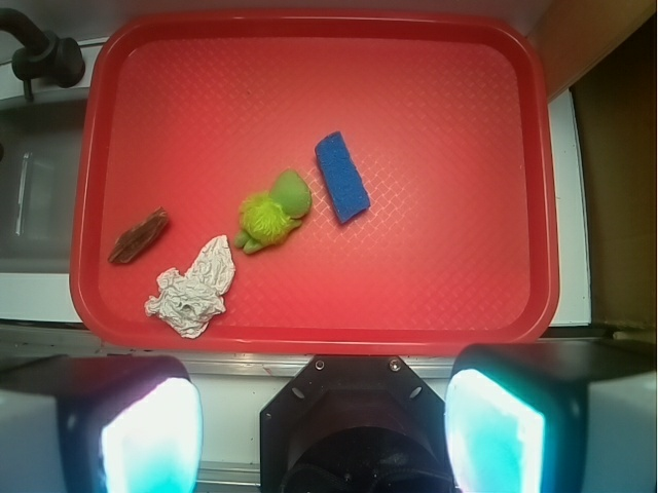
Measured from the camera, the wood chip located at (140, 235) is 313 millimetres away.
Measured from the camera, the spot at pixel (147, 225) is 312 millimetres away.
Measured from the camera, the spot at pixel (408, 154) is 330 millimetres away.
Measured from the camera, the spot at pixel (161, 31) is 332 millimetres away.
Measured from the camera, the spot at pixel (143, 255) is 322 millimetres away.
